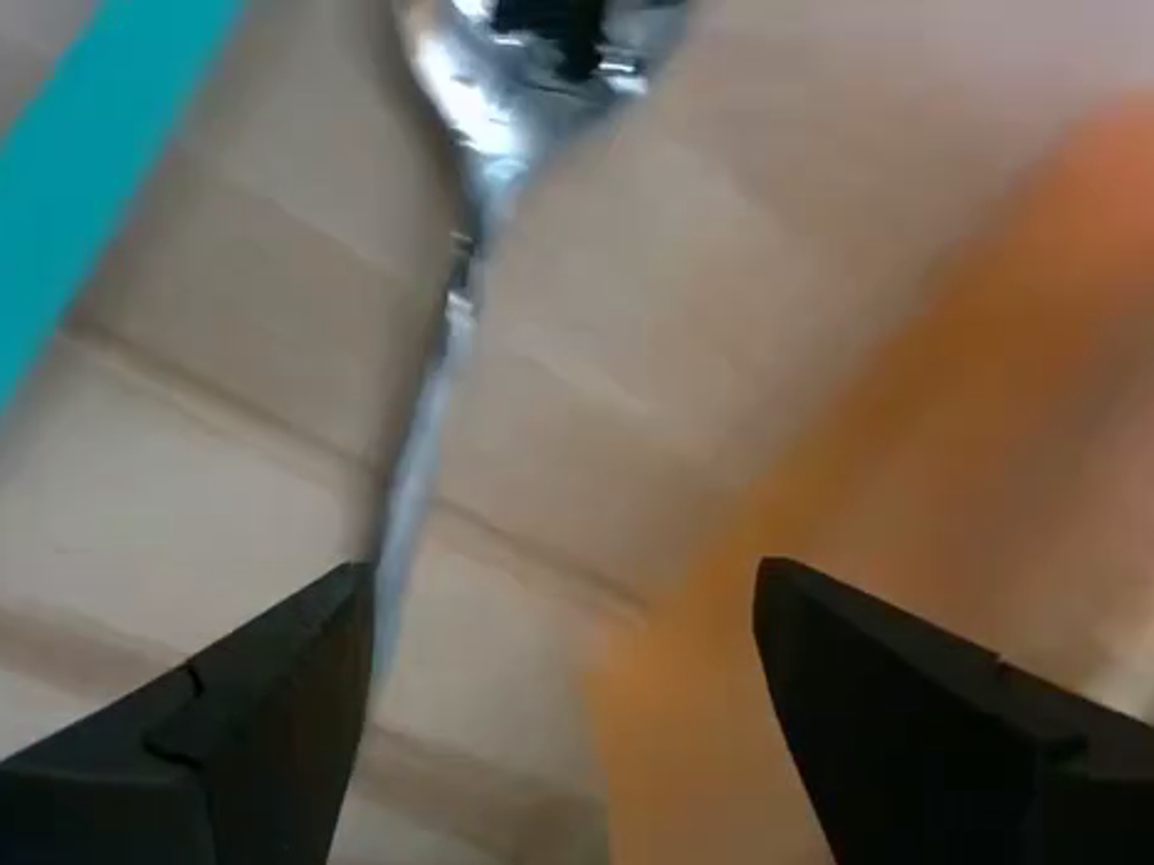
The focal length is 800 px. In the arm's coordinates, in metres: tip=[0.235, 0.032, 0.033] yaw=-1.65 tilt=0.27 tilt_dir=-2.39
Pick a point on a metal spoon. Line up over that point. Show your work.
Metal spoon: at (492, 144)
Where the gripper would land: (492, 410)
Offset right in the picture ≈ 0.001 m
Offset up in the picture ≈ 0.050 m
Picture right, in the arm's axes = (cos(yaw), sin(yaw)) = (cos(-1.65), sin(-1.65)) = (-0.079, -0.997)
Picture up, in the arm's axes = (-sin(yaw), cos(yaw)) = (0.997, -0.079)
Move = offset right * picture right + offset up * picture up = 0.001 * (-0.079, -0.997) + 0.050 * (0.997, -0.079) = (0.050, -0.005) m
New position = tip + move = (0.235, 0.032) + (0.050, -0.005) = (0.285, 0.027) m
Distance to move = sqrt(0.050^2 + (-0.005)^2) = 0.050 m
Lined up already (within 0.02 m)? 0.050 >= 0.02, so no
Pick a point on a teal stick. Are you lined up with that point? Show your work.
Teal stick: at (23, 248)
Where the gripper would land: (492, 410)
Offset right in the picture ≈ -0.070 m
Offset up in the picture ≈ 0.041 m
Picture right, in the arm's axes = (cos(yaw), sin(yaw)) = (cos(-1.65), sin(-1.65)) = (-0.079, -0.997)
Picture up, in the arm's axes = (-sin(yaw), cos(yaw)) = (0.997, -0.079)
Move = offset right * picture right + offset up * picture up = -0.070 * (-0.079, -0.997) + 0.041 * (0.997, -0.079) = (0.046, 0.067) m
New position = tip + move = (0.235, 0.032) + (0.046, 0.067) = (0.281, 0.099) m
Distance to move = sqrt(0.046^2 + 0.067^2) = 0.081 m
Lined up (within 0.02 m)? 0.081 >= 0.02, so no
